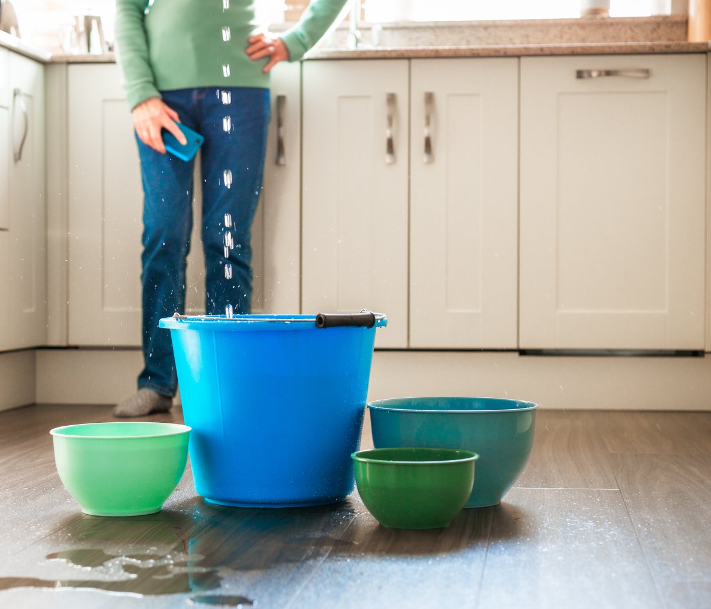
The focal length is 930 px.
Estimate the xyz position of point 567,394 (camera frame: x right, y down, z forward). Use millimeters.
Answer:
(533, 226, 2348)

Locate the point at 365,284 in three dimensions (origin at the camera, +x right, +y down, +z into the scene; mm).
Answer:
(25, -49, 2350)

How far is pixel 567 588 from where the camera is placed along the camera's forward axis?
90 centimetres

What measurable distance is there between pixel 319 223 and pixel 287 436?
3.88 ft

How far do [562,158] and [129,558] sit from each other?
1621 millimetres

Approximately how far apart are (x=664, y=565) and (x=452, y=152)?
1496mm

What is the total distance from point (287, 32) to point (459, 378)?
0.95 metres

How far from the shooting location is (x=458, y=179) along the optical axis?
232cm

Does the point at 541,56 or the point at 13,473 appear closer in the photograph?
the point at 13,473

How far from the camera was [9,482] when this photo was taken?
1.42 m

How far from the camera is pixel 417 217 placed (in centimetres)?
233

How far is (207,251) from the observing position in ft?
7.44

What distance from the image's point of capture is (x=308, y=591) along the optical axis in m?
0.89

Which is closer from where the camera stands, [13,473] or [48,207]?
[13,473]

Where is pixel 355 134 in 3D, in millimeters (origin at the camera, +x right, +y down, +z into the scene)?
(1, -426, 2350)

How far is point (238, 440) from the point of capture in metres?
1.24

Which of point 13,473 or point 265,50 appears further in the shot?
point 265,50

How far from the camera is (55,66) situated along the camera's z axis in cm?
243

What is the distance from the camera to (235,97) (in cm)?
219

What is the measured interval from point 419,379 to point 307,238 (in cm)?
46

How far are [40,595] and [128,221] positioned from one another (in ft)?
5.36
